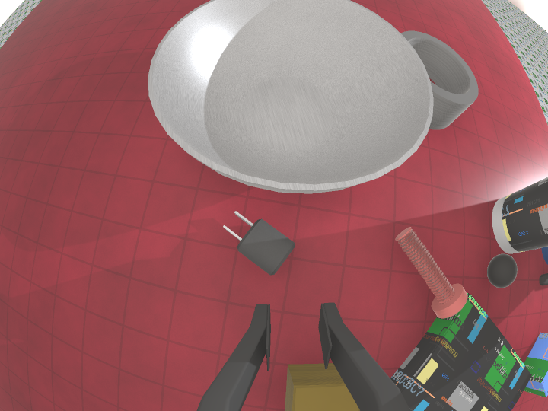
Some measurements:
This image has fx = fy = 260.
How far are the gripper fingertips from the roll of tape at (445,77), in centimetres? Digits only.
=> 29
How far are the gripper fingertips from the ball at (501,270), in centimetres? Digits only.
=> 19
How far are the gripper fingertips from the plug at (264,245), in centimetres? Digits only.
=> 5
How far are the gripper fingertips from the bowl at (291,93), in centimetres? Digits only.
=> 18
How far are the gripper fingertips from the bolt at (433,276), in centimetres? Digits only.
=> 11
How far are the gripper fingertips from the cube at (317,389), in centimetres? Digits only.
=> 5
